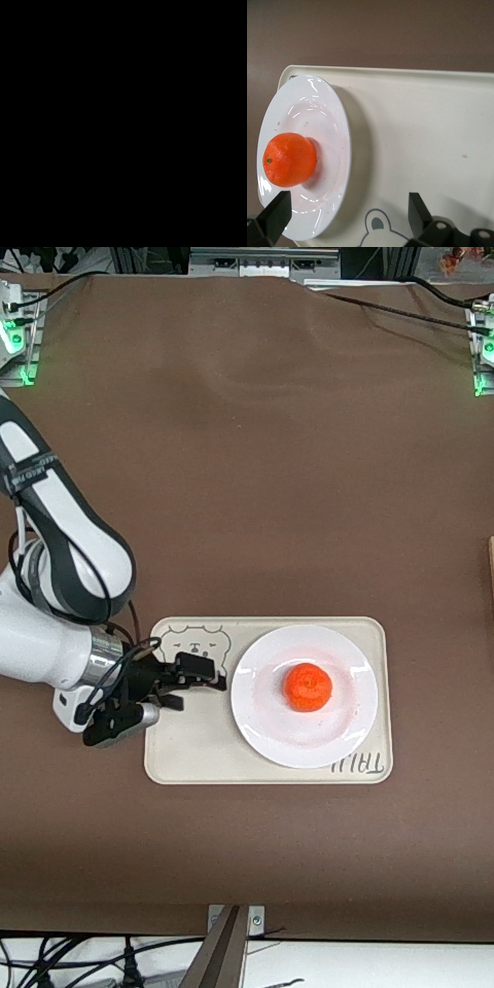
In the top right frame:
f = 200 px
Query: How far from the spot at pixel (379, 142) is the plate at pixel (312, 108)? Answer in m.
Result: 0.128 meters
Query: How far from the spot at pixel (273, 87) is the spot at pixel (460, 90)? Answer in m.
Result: 0.365 meters
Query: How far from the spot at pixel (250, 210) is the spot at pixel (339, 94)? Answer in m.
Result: 0.338 meters
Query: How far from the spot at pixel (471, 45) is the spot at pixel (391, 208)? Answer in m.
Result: 0.177 meters
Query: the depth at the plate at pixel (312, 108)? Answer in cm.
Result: 29.7 centimeters
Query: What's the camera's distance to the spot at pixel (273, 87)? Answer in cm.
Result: 40.7 centimeters
